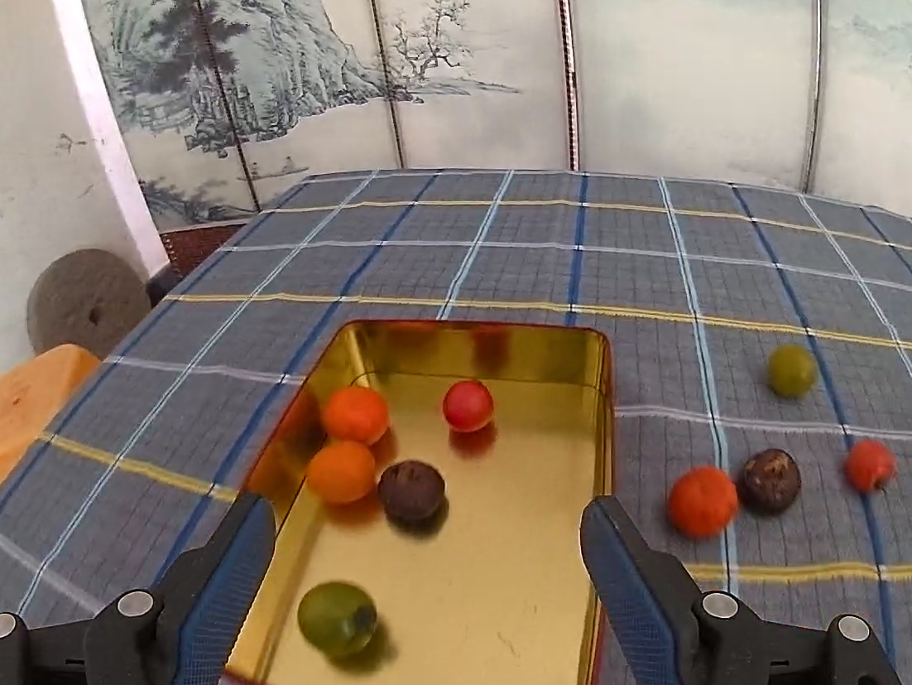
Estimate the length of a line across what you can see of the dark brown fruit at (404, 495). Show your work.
Real size ~ 3.6 cm
Opposite edges: (377, 495), (445, 495)
Size in pixels = 445 - 377 = 68 px
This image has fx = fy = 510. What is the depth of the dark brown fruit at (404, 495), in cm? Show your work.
Distance = focal length * real size / size in pixels = 510 * 3.6 / 68 = 27.0 cm
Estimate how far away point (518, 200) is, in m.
0.584
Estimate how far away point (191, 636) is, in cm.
6.5
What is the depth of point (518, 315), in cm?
40.3
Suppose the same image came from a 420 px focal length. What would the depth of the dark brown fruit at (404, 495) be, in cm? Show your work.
Distance = focal length * real size / size in pixels = 420 * 3.6 / 68 = 22.2 cm
